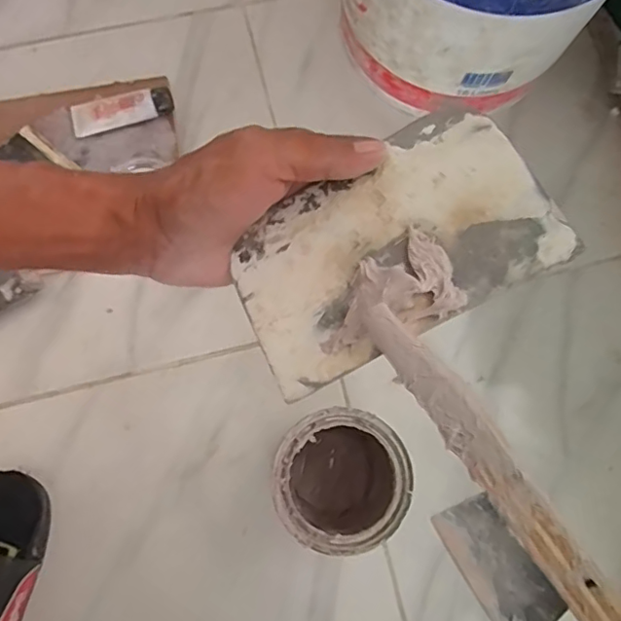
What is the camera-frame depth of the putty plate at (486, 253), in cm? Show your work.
Edges: (250, 322), (534, 176)
Physical size across the line of sight: about 14.8 cm
Apparent size = sqrt((534 - 250)^2 + (322 - 176)^2) = 319 px
Focal length: about 540 px
Distance = focal length * physical size / apparent size = 540 * 14.8 / 319 = 25.1 cm
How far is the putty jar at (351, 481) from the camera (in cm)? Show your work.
Edges: (342, 406), (342, 556)
Physical size across the line of sight: about 13.1 cm
Apparent size = 556 - 406 = 150 px
Distance = focal length * physical size / apparent size = 540 * 13.1 / 150 = 47.2 cm
